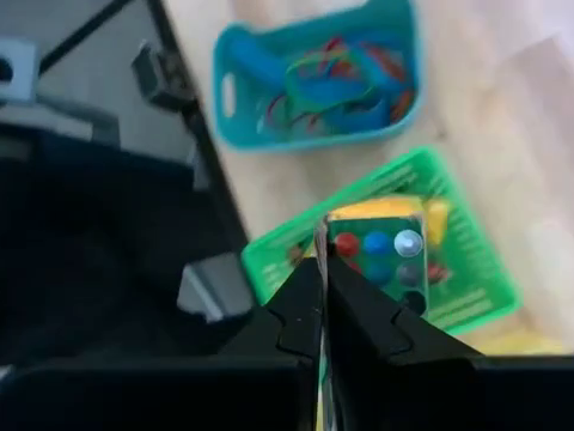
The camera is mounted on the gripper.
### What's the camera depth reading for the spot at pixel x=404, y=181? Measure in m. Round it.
0.27

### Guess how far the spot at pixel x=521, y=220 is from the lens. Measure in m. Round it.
0.27

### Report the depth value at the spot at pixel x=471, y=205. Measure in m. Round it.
0.29

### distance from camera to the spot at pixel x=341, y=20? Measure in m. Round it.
0.29

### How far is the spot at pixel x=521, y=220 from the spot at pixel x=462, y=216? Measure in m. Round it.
0.06

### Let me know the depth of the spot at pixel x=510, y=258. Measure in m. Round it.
0.28

